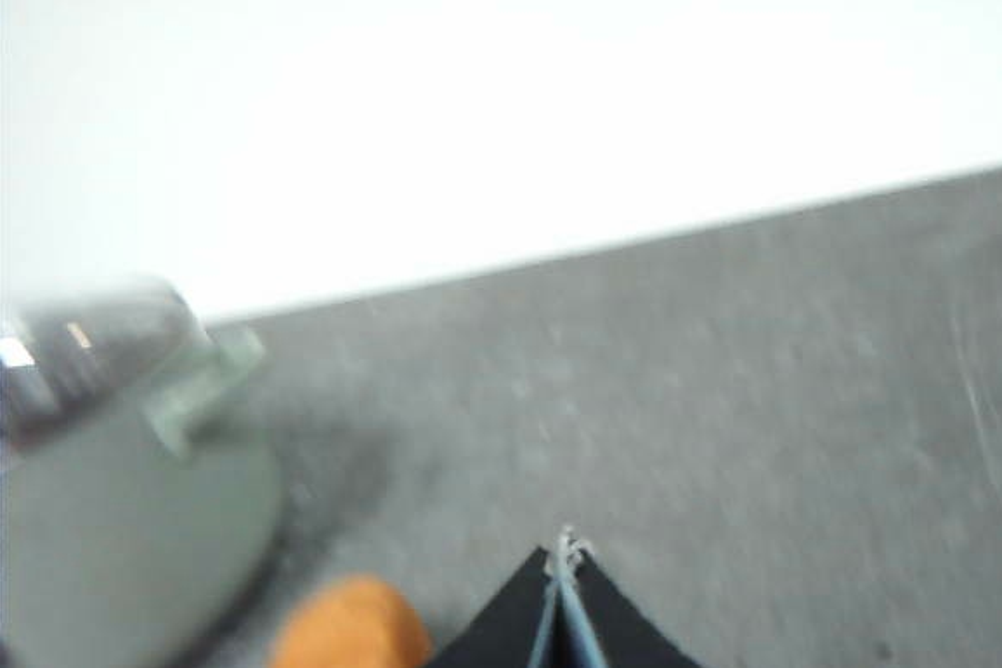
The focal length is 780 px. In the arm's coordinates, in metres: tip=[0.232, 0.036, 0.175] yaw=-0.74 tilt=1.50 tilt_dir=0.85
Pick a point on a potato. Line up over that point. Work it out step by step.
Potato: pixel (349, 644)
Going straight down, the gripper lands: below the picture
Gap right in the picture ≈ -0.105 m
Gap up in the picture ≈ 0.127 m
Picture right, in the arm's axes = (cos(yaw), sin(yaw)) = (cos(-0.74), sin(-0.74)) = (0.738, -0.674)
Picture up, in the arm's axes = (-sin(yaw), cos(yaw)) = (0.674, 0.738)
Move = gap right * picture right + gap up * picture up = -0.105 * (0.738, -0.674) + 0.127 * (0.674, 0.738) = (0.008, 0.164) m
New position = tip + move = (0.232, 0.036) + (0.008, 0.164) = (0.240, 0.200) m
Length of the move = sqrt(0.008^2 + 0.164^2) = 0.164 m
Lined up already (within 0.02 m)? 0.164 >= 0.02, so no
